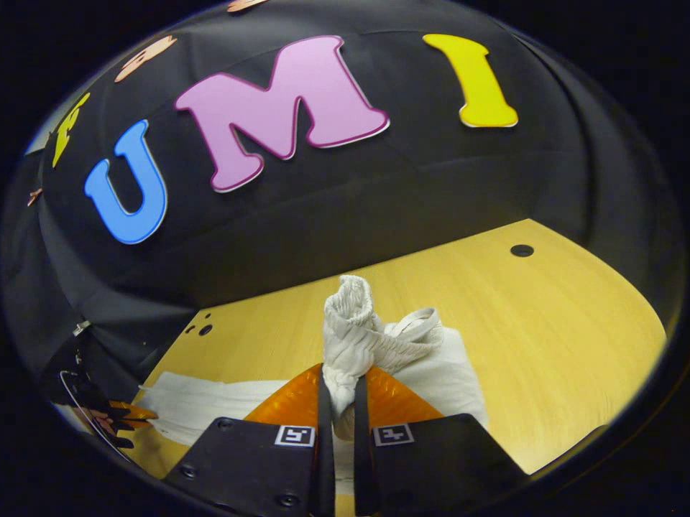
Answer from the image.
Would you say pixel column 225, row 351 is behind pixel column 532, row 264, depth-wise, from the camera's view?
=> Yes
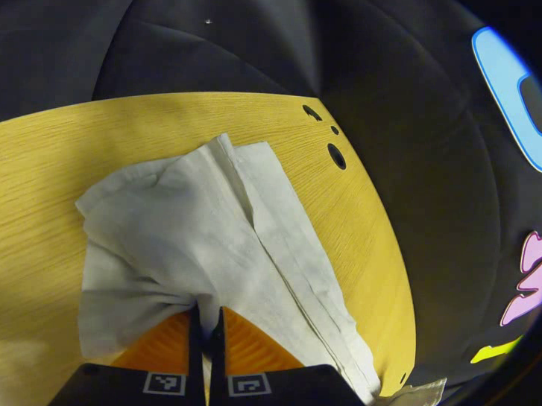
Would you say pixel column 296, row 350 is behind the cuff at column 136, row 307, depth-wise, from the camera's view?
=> Yes
